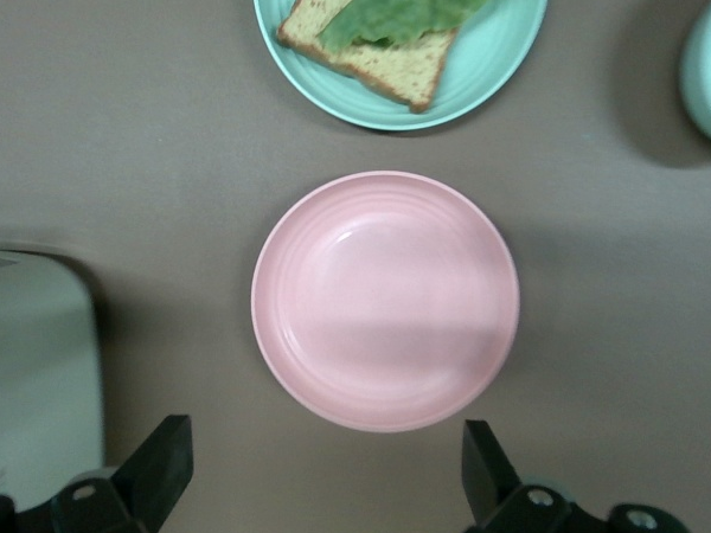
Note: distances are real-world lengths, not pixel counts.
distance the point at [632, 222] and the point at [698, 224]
5.0 centimetres
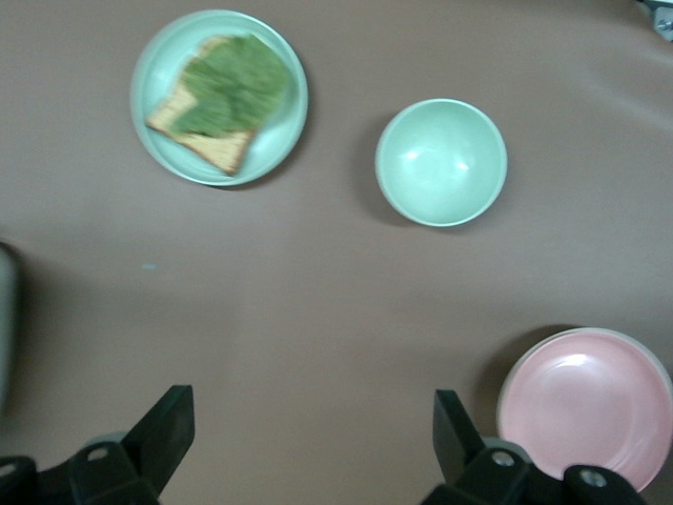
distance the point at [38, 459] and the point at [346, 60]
62.0 centimetres
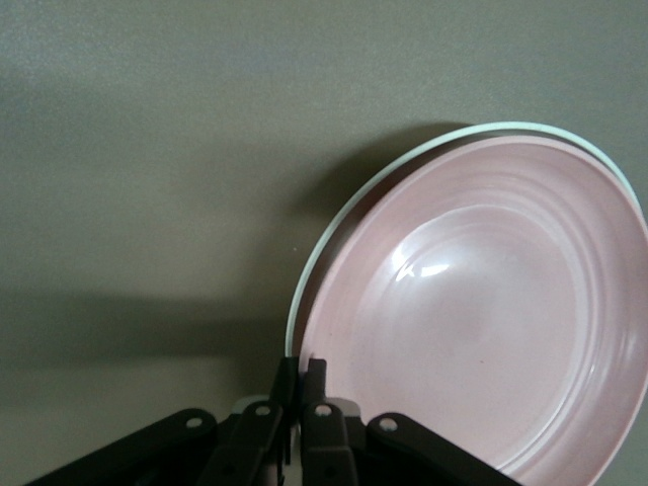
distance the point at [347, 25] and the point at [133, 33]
8.1 centimetres
